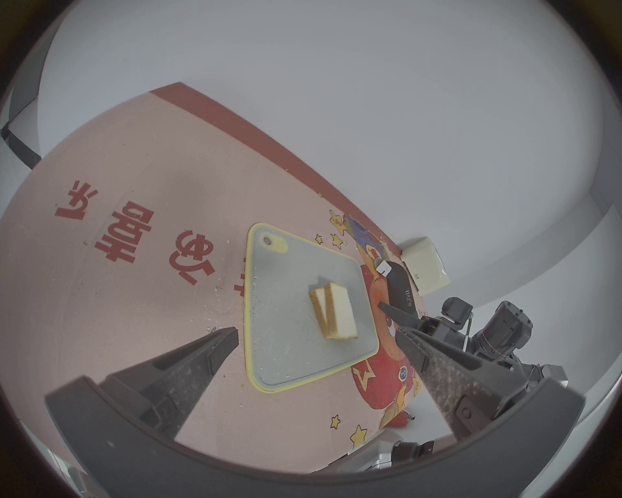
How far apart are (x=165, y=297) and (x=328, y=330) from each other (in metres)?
0.135

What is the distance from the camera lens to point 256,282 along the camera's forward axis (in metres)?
0.120

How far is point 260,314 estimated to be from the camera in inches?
4.46

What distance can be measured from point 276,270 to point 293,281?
2.0 centimetres

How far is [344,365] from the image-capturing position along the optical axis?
15.5 centimetres

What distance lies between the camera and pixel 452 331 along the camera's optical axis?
15.6cm

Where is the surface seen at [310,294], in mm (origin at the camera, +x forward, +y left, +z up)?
(155, -1, -43)

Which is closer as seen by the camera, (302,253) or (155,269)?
(155,269)

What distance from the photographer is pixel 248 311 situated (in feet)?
0.356

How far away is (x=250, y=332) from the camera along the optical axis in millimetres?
104

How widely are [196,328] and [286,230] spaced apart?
11.0cm

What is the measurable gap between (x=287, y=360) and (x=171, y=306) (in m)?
0.090

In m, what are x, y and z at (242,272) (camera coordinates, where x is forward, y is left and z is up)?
(0.115, 0.048, -0.017)

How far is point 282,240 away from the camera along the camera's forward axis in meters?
0.151

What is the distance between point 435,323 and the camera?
166mm

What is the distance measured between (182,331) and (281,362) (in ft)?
0.240

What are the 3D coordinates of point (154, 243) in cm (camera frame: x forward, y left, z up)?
(7.7, 9.1, 0.4)

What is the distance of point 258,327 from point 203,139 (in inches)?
6.43

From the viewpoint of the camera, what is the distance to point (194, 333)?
3.14 inches
